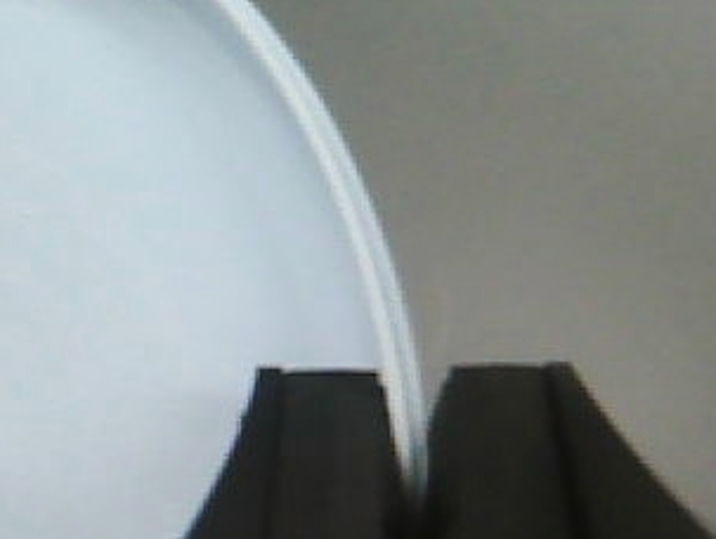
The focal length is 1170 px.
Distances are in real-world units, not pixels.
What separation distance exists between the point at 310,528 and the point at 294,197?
2.43 inches

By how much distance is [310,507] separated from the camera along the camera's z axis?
91 mm

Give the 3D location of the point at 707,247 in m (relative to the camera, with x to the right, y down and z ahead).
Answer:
(0.404, -0.026, 1.344)

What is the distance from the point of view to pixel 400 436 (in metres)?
0.10

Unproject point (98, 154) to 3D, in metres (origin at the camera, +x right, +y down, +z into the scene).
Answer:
(-0.036, -0.016, 0.163)

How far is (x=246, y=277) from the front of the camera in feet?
0.49

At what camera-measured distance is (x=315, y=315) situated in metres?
0.14

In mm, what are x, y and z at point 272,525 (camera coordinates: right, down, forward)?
(-6, 19, 89)

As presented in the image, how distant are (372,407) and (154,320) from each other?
61mm

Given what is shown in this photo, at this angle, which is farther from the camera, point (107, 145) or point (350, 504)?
point (107, 145)

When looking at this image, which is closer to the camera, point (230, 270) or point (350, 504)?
point (350, 504)

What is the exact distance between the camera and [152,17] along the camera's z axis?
0.508 ft

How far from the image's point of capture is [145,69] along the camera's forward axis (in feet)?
0.52

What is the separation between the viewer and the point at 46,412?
6.36 inches

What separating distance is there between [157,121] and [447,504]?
0.08m

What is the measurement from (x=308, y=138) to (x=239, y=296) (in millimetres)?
25

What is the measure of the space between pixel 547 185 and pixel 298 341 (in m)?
1.30

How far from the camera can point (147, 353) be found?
15.6 cm

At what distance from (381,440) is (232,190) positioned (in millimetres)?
61

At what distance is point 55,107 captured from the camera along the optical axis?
166 millimetres
